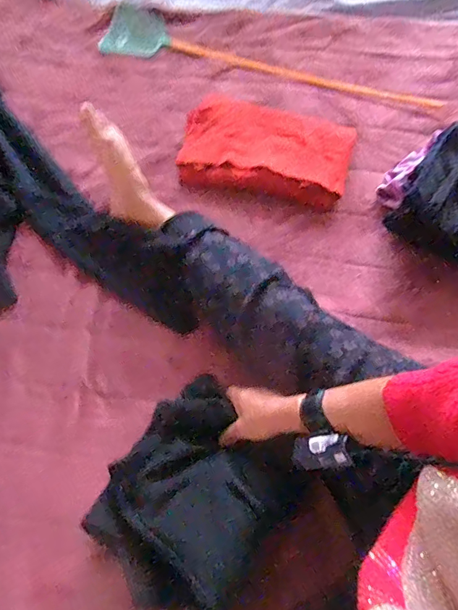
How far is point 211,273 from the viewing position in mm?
654

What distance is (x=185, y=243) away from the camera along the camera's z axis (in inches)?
26.82

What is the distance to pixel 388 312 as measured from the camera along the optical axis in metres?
0.699

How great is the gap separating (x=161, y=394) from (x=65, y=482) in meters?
0.191

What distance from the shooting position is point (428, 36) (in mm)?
962

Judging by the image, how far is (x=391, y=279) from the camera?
0.711m

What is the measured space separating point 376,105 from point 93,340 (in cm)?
71.1

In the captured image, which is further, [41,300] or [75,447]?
[41,300]

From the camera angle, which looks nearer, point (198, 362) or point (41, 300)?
point (198, 362)

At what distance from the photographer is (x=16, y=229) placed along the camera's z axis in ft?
2.528

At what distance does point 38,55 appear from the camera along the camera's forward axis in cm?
96.7

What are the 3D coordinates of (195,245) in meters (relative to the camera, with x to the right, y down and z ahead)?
(-0.054, -0.094, 0.675)

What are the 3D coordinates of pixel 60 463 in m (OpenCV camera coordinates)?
(-0.257, 0.243, 0.607)

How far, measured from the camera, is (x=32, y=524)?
1.841 feet

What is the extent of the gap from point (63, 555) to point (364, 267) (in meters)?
0.651

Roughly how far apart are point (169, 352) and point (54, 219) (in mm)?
342

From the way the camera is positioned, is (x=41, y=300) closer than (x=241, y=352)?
No

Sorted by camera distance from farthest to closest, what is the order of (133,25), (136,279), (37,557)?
(133,25) > (136,279) > (37,557)

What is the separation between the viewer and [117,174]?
70.3 cm

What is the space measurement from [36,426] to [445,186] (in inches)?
29.80

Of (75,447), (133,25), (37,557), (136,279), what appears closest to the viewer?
(37,557)

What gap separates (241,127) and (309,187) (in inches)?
7.97

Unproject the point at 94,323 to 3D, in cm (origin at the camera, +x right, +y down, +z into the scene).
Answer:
(-23.1, 3.4, 70.5)
